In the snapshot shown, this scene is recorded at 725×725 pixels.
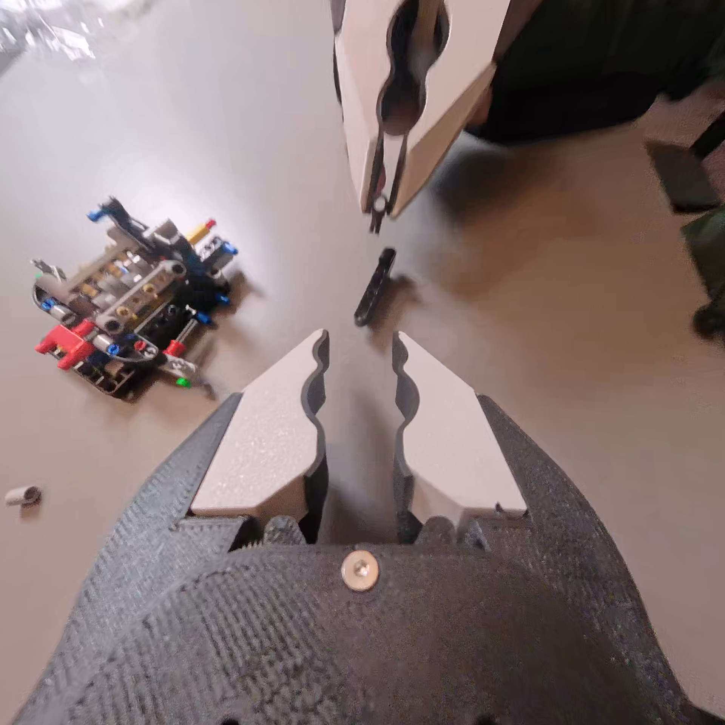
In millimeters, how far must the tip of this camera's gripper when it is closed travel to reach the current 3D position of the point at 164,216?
178

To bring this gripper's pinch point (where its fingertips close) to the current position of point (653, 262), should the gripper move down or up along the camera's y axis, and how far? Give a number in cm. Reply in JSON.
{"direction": "up", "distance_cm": 5.2}

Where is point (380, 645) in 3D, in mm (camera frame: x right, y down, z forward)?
(3, 39, 42)

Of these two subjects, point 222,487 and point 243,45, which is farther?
point 243,45

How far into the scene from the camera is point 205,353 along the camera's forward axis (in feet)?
0.574

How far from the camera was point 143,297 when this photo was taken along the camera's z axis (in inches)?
6.06

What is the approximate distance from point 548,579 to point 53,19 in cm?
56.0

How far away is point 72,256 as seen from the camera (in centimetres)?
20.1

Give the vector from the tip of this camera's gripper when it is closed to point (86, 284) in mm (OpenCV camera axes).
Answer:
(-141, -25, 3)

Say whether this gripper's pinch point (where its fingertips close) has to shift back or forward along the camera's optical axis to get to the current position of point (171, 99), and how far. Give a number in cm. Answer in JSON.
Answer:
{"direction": "forward", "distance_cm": 11.6}

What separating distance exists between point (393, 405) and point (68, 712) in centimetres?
13.9

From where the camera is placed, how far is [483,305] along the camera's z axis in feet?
0.623

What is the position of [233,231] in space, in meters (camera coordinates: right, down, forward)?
(-0.090, -0.091, 0.211)

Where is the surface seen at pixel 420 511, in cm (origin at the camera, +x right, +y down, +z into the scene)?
(1.4, 3.6, 7.2)

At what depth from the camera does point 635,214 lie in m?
0.220

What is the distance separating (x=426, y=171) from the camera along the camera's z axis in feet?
0.406

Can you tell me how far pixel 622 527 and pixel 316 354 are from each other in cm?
16.3

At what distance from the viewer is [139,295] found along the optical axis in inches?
6.01

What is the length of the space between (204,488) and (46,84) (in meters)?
0.430

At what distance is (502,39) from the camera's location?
0.113 m

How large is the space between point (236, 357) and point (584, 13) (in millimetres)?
316

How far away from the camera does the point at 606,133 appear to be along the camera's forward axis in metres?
0.255

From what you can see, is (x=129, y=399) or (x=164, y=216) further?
(x=164, y=216)

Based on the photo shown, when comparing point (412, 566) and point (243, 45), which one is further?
point (243, 45)

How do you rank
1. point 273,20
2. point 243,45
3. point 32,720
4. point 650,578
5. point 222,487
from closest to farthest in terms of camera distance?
1. point 32,720
2. point 222,487
3. point 650,578
4. point 243,45
5. point 273,20

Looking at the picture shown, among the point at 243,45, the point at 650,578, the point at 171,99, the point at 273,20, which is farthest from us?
the point at 273,20

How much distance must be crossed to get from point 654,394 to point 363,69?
8.42 inches
